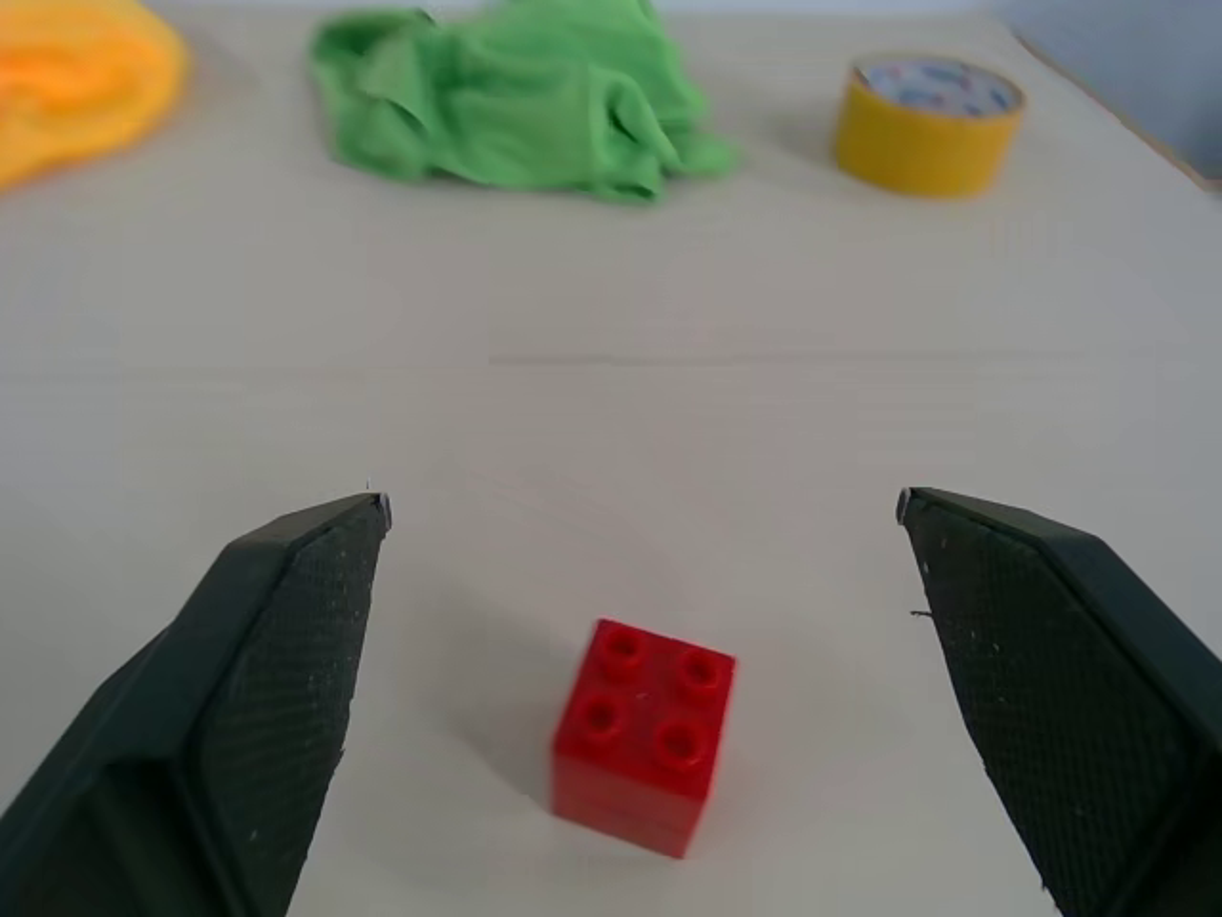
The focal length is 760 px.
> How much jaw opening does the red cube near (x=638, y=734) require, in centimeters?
About 3cm
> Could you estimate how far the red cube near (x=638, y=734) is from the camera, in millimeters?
About 151mm
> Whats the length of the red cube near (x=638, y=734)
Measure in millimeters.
About 46mm
